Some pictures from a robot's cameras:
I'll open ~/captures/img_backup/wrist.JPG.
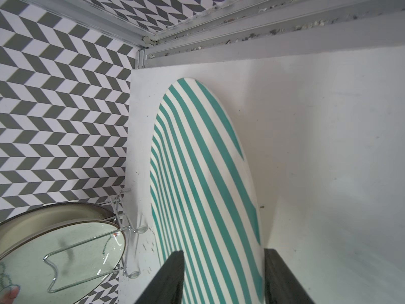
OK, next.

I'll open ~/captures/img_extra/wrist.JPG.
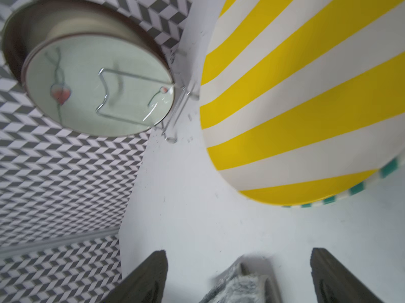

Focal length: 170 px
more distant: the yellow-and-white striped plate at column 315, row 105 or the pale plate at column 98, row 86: pale plate
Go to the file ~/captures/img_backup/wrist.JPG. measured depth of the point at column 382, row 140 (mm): 81
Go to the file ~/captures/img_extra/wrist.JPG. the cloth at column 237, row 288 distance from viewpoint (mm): 178
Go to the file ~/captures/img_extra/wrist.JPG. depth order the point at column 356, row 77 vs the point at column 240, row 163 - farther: point at column 240, row 163
